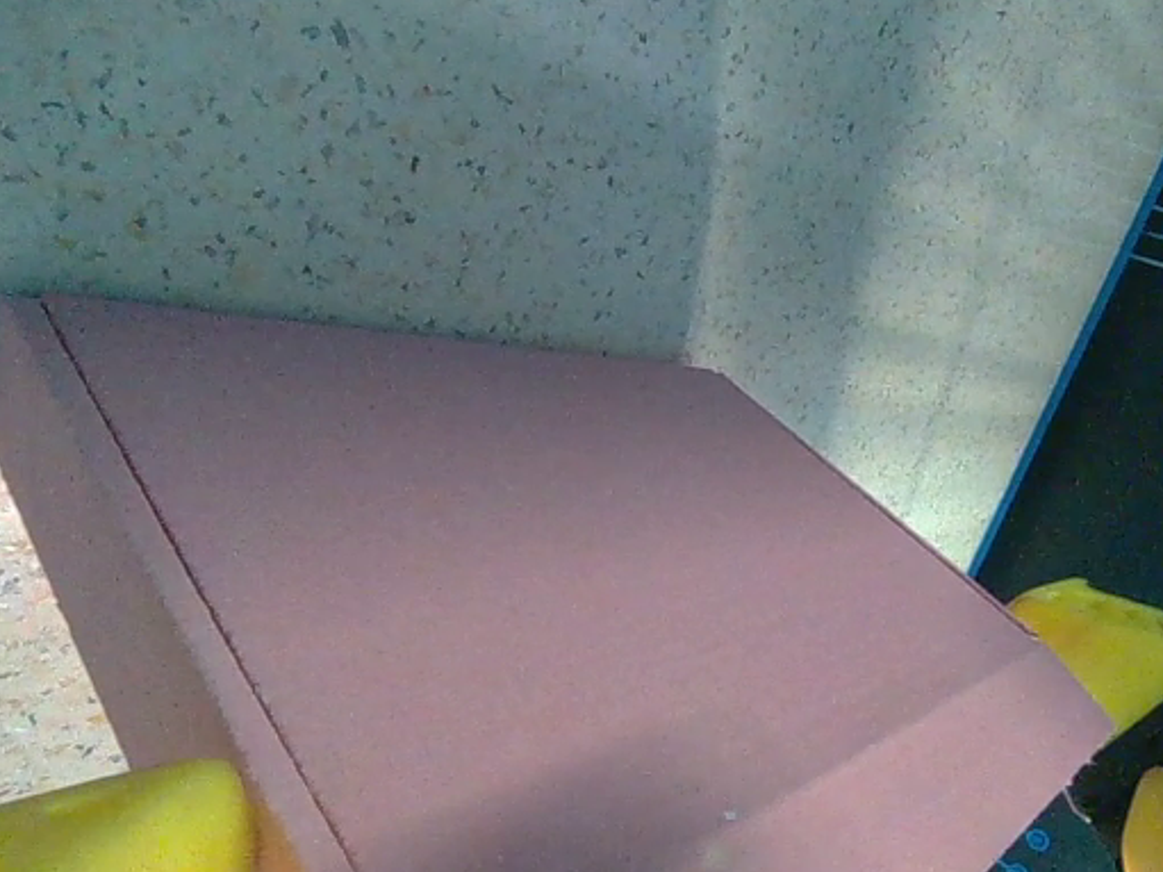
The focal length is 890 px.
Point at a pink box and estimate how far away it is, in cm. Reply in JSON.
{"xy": [590, 695], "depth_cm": 13.1}
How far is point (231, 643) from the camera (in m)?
0.11
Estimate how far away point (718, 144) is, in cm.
25.8
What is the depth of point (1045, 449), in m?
0.70
